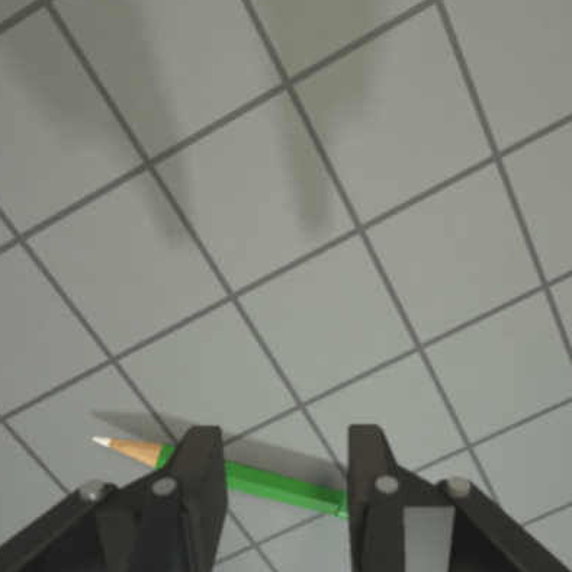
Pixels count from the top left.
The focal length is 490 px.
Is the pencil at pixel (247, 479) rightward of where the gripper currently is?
Nope.
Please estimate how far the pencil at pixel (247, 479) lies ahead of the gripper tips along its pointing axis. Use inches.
1.4 in.
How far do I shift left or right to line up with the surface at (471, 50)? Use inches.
2.1 in right.
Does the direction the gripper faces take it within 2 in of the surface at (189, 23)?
Nope.
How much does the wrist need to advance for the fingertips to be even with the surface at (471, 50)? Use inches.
2.0 in.
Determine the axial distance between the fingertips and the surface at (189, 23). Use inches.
1.8 in.
